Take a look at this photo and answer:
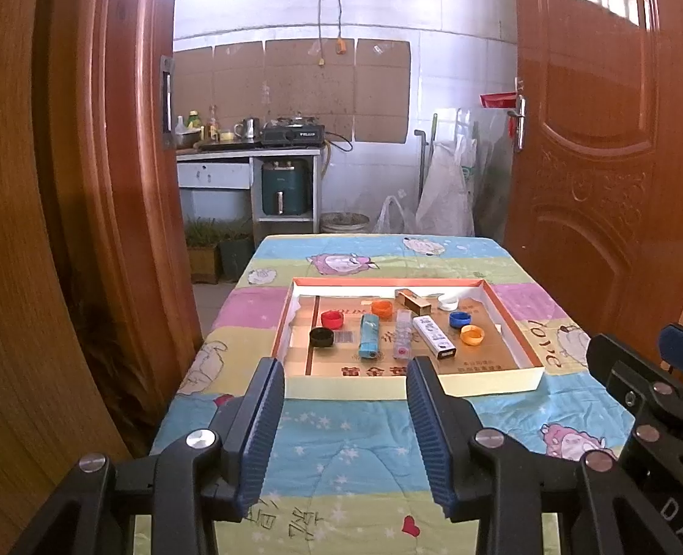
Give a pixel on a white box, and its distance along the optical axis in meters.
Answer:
(432, 336), 0.455 meters

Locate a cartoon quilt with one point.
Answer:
(351, 483)

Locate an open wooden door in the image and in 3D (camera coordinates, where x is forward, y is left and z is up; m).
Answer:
[608, 86], at (0.616, -0.611, 0.436)

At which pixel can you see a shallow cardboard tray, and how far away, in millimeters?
(474, 382), 364 millimeters

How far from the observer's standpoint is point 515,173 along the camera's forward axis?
45.67 inches

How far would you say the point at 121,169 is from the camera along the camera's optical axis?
280 millimetres

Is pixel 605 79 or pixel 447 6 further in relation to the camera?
pixel 447 6

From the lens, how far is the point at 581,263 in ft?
2.670

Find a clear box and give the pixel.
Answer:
[402, 334]

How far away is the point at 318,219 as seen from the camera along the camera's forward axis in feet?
6.620

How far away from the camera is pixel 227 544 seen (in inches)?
8.53

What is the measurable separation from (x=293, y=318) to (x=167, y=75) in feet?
1.158

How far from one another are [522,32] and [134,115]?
122.6cm

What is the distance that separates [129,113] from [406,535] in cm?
41.9

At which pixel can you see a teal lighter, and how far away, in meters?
[368,334], 0.460 meters

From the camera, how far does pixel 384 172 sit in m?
2.247

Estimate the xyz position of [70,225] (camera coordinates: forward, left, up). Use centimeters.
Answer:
(26.0, 23.3, 4.3)

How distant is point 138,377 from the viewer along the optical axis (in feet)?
1.032

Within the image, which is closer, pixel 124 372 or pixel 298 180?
pixel 124 372

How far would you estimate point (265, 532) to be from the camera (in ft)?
0.758

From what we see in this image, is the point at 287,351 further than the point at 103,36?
Yes

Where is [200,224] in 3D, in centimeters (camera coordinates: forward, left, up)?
(214.6, 85.1, 32.0)

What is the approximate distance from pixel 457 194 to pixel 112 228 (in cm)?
149.3
